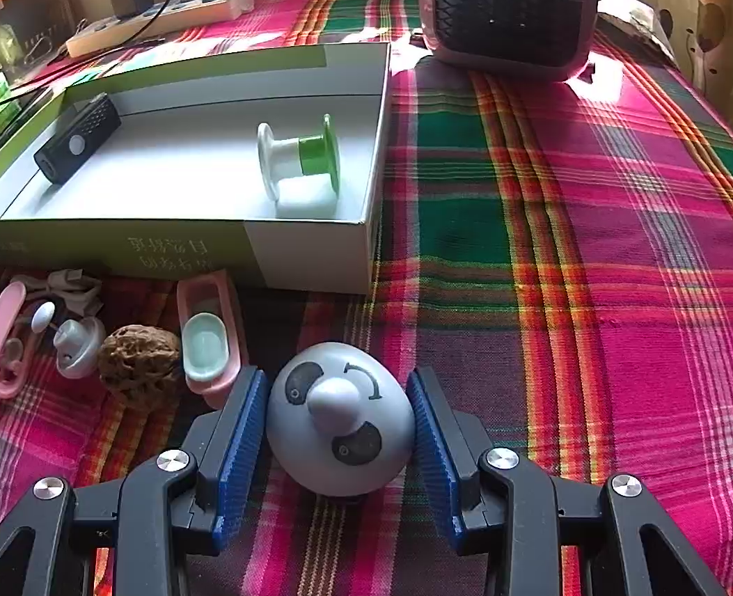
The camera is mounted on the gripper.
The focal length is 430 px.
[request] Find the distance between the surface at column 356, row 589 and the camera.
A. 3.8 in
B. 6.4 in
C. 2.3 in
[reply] A
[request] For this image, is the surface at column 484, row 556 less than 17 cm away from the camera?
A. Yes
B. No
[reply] A
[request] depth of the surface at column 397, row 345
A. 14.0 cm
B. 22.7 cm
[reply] A
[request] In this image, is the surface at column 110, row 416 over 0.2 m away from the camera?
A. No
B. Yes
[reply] A
